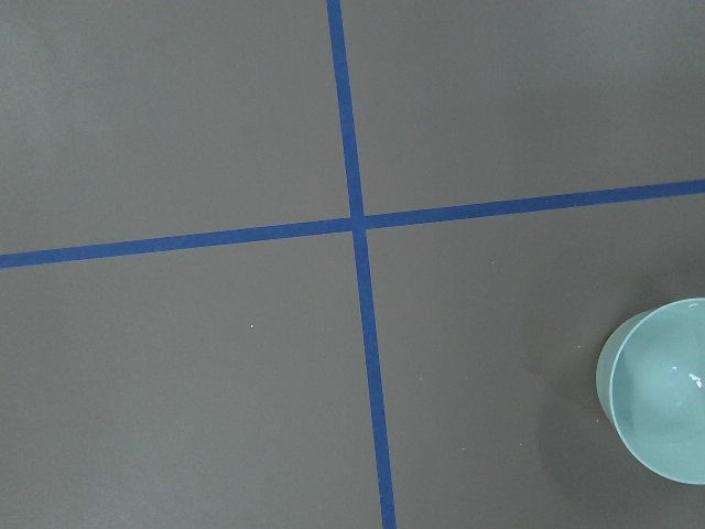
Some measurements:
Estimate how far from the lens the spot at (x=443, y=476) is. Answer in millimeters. 385mm
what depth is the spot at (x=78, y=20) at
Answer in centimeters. 38.8cm
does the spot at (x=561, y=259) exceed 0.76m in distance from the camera no
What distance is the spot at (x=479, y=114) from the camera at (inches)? 15.0in
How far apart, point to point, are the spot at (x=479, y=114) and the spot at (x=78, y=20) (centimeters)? 31.3cm
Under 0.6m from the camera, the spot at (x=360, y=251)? yes
